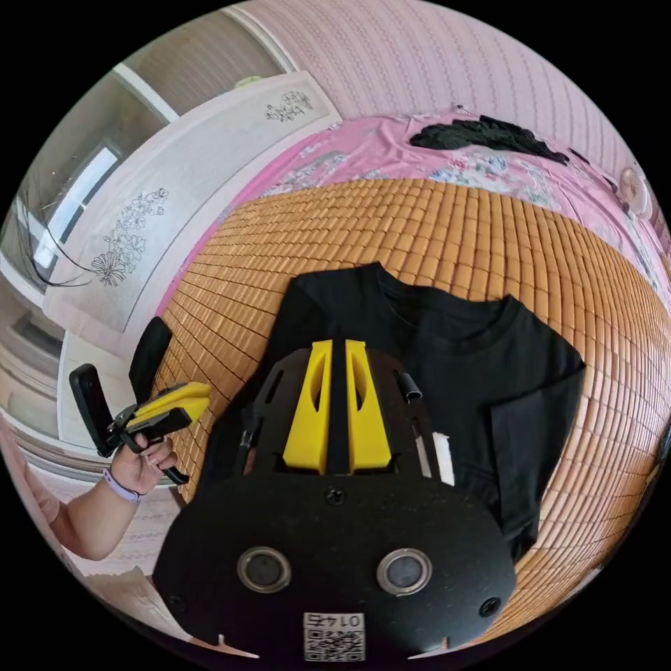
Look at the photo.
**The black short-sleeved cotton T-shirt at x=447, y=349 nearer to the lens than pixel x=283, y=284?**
yep

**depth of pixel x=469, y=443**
Around 16.8cm.

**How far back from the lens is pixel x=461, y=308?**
That's 21.7cm.

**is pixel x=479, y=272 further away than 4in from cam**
yep

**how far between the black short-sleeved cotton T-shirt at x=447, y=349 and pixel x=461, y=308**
Just about 5.9cm.

